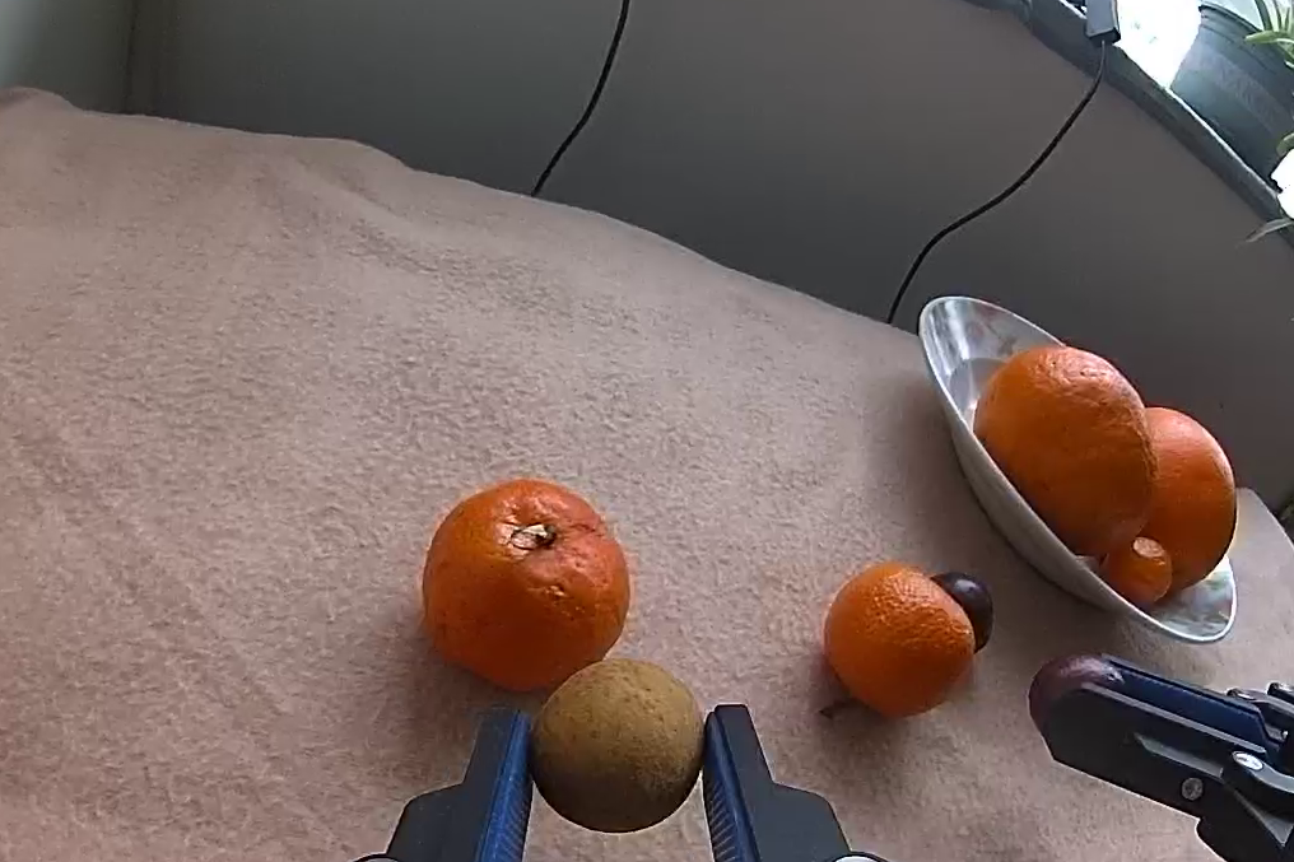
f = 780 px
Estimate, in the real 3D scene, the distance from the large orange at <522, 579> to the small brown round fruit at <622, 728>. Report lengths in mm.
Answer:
Approximately 38 mm.
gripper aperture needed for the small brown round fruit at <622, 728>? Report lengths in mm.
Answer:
Somewhere near 25 mm.
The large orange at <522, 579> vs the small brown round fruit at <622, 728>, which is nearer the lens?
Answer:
It's the small brown round fruit.
